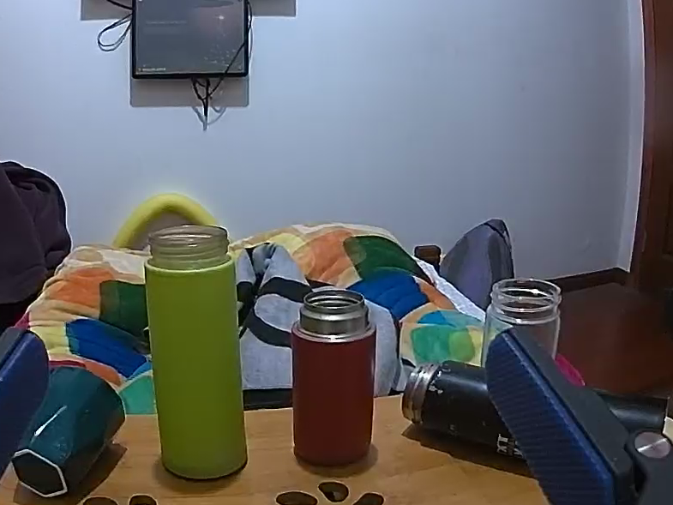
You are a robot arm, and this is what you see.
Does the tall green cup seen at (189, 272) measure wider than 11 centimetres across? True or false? False.
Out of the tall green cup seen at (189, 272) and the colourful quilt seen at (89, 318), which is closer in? The tall green cup.
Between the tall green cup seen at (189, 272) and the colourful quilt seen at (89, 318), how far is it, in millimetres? 594 millimetres.
